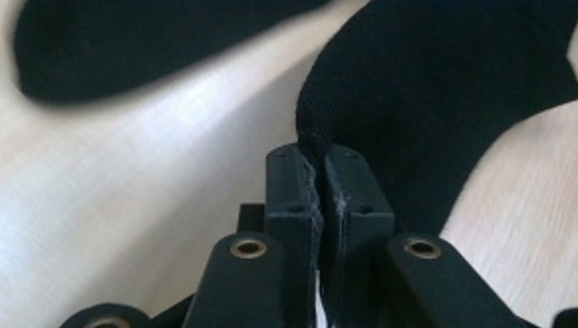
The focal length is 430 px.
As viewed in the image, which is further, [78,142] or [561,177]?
[561,177]

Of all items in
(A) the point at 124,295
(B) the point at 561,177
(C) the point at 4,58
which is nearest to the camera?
(A) the point at 124,295

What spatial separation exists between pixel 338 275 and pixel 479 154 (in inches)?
5.26

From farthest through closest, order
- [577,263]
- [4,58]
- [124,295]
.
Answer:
[577,263]
[4,58]
[124,295]

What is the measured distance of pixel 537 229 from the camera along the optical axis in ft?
0.613

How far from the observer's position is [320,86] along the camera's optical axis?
0.131 metres

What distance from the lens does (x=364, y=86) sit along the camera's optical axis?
148mm

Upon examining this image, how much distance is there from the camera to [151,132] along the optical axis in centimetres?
15.7

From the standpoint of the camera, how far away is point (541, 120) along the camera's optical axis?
0.221m

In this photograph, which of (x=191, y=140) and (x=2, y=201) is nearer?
(x=2, y=201)

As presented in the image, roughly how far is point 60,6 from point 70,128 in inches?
2.14

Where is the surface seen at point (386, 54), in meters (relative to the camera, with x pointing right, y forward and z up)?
(0.035, 0.157, 0.039)

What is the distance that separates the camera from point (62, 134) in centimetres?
14.7

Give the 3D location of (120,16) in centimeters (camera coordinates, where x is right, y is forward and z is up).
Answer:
(-6.9, 17.3, 6.0)

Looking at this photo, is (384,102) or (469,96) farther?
(469,96)

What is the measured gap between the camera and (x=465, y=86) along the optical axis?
0.184 metres

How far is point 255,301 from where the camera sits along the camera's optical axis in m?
0.062

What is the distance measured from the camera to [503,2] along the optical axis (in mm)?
196

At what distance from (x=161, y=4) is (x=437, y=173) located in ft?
0.440

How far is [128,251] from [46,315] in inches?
1.12

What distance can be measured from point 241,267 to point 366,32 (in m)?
0.106

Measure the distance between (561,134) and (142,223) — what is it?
0.669 feet

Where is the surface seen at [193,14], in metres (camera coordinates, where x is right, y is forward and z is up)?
(-0.042, 0.186, 0.065)
